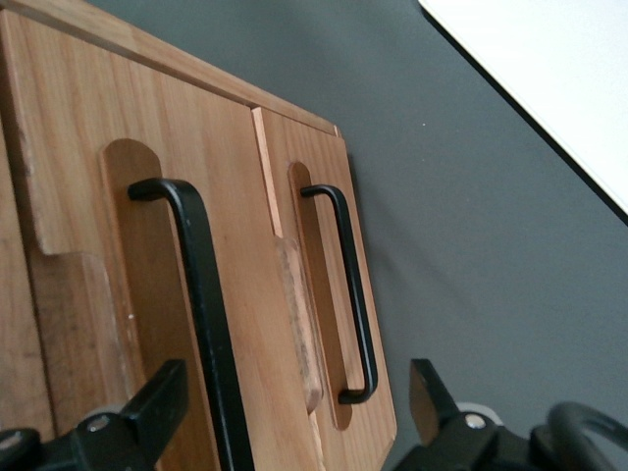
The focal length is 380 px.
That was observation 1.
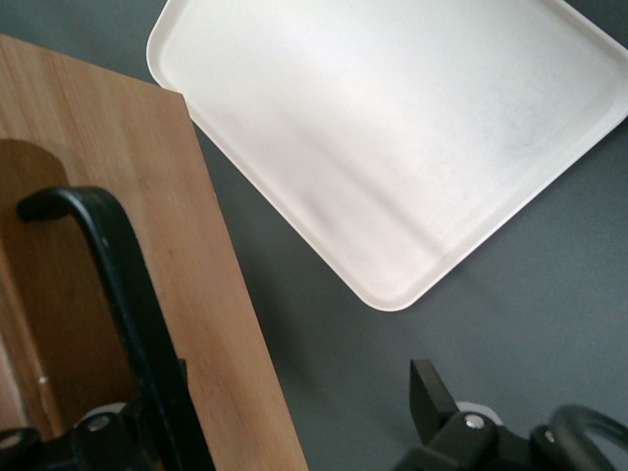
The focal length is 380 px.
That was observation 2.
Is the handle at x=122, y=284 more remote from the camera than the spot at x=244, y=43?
Nope.
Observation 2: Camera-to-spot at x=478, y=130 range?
About 30.1 centimeters.
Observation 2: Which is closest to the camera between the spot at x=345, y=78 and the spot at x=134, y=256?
The spot at x=134, y=256.
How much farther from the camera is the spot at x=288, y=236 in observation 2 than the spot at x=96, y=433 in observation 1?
28.6 centimeters.
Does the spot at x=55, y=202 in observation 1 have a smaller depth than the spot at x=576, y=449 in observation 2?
Nope.
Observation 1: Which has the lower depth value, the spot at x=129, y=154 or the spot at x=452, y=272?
The spot at x=129, y=154.
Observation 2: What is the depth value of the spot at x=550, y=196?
About 29.1 centimeters.
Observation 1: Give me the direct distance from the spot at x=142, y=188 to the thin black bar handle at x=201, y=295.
About 5.3 centimeters.
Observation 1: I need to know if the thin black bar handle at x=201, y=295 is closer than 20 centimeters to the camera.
Yep.
